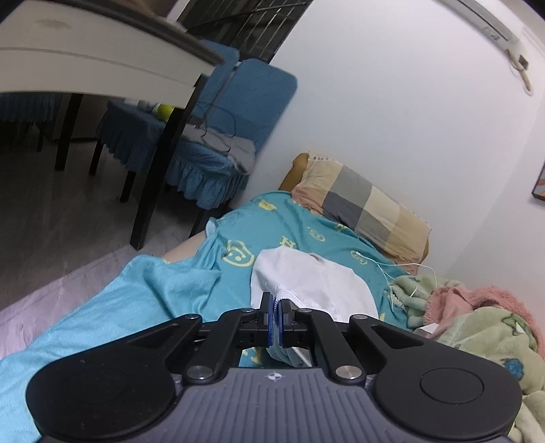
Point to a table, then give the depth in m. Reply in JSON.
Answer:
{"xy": [95, 64], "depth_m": 0.315}

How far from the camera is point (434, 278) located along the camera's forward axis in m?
0.767

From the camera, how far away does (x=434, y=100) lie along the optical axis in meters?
1.051

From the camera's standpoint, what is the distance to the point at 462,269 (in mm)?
1166

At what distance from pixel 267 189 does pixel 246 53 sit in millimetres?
903

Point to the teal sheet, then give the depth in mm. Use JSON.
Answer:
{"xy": [190, 283], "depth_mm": 398}

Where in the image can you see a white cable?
[401,264]

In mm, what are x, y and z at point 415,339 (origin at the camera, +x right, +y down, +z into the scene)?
(48, 35, 72)

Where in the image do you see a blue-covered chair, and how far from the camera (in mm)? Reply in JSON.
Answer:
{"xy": [205, 166], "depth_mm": 990}

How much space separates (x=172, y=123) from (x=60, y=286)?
681 millimetres

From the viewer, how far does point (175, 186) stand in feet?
3.405

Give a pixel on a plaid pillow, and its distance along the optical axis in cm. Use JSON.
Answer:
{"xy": [361, 204], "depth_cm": 109.0}

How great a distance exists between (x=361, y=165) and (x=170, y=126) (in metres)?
0.955

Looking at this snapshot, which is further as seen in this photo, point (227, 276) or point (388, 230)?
point (388, 230)

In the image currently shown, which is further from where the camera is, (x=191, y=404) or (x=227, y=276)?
(x=227, y=276)

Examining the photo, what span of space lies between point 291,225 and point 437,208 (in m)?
0.911

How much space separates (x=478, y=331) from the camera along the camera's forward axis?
38.1 cm

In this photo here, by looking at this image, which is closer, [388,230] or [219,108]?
[388,230]

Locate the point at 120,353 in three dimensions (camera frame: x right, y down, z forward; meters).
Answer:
(-0.046, 0.035, 0.060)

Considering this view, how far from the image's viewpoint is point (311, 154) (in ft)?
4.185

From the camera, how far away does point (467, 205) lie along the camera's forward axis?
1160mm

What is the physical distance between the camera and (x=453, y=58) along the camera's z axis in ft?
3.044
